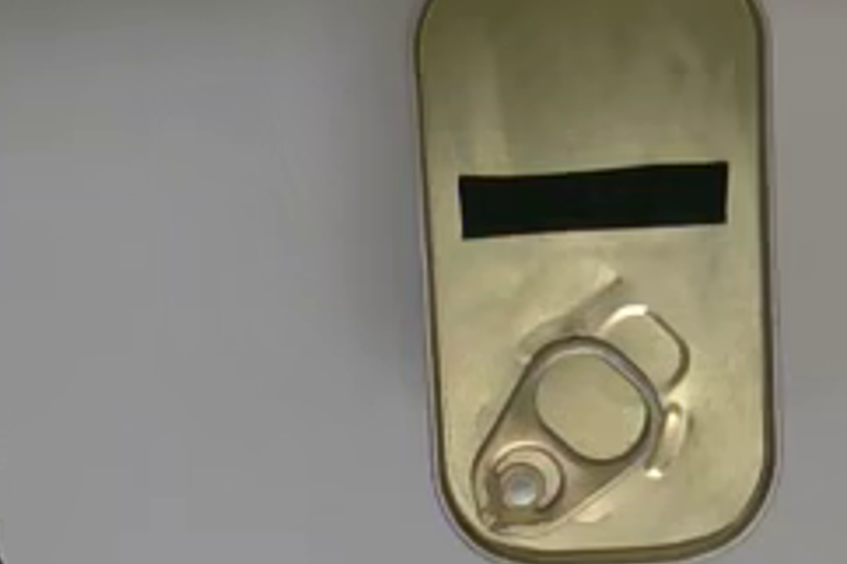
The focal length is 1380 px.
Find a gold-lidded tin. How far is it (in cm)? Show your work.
Pixel: (593, 68)
Opposite edges: (429, 256), (769, 247)
Size in pixels = √((769 − 429)² + (256 − 247)²) = 340 px
Real size ≈ 5.5 cm
Depth = focal length × real size / size in pixels = 1380 × 5.5 / 340 = 22.3 cm
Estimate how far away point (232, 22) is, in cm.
25.7
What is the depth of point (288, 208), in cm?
26.2
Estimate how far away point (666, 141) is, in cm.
22.0
